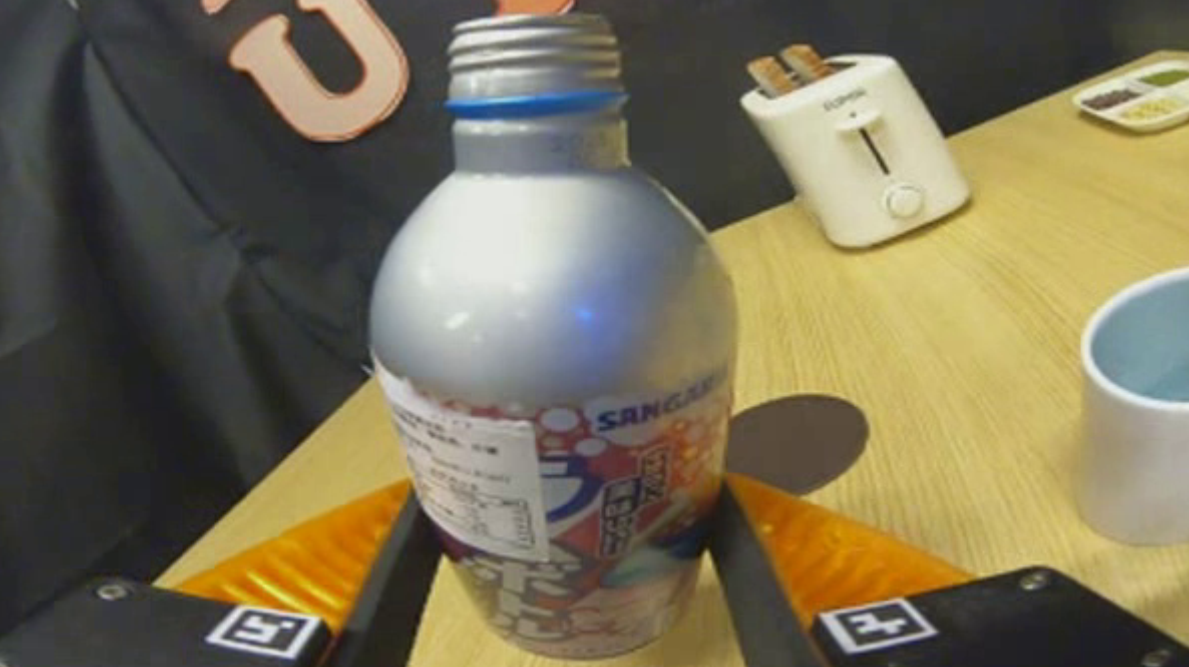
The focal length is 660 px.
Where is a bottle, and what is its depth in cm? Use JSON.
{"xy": [558, 319], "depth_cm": 9.3}
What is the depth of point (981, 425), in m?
0.253
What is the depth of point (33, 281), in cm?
94.6
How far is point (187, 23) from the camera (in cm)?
109.0
